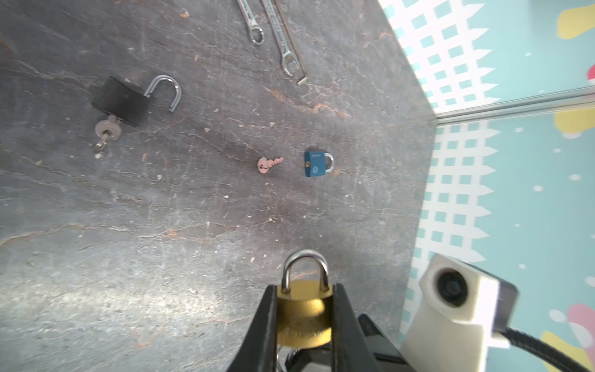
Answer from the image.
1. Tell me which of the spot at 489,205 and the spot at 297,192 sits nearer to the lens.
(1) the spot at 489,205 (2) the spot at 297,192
2
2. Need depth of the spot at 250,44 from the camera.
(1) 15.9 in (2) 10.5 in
2
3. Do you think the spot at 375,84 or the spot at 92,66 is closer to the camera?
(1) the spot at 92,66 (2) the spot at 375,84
1
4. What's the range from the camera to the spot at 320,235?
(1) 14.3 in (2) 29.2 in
1
